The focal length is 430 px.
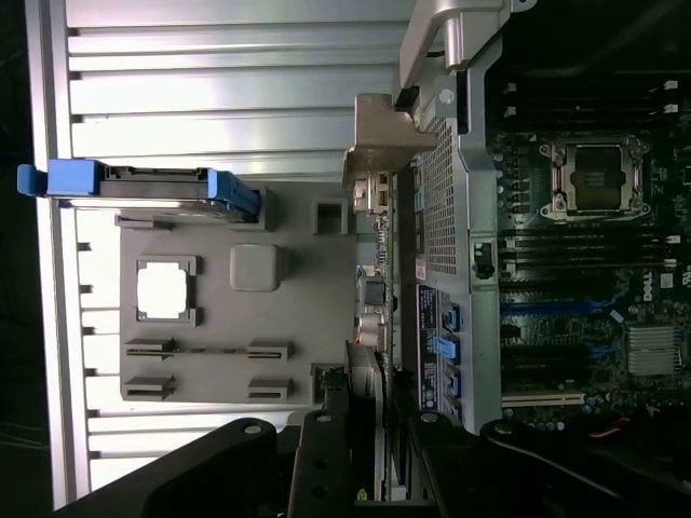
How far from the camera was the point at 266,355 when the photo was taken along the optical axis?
0.37m

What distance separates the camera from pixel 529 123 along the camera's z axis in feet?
1.24

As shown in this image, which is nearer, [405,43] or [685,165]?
[405,43]

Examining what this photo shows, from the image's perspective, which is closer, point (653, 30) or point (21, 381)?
point (653, 30)

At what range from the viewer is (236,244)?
257 millimetres

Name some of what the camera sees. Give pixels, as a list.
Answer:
- gpu [373,292]

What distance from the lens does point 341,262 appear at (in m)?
0.40

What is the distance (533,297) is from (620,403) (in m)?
0.13

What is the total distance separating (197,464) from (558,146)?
1.299ft

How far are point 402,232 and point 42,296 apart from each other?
343 millimetres

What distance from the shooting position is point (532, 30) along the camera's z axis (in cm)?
29.1

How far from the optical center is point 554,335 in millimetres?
387

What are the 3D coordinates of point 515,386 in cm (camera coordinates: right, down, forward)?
(15.7, 11.2, 38.7)

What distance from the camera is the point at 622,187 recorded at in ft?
1.25

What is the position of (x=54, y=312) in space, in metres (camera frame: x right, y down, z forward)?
(-0.274, 0.045, 0.398)

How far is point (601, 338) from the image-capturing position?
388mm

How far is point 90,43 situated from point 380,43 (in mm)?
273
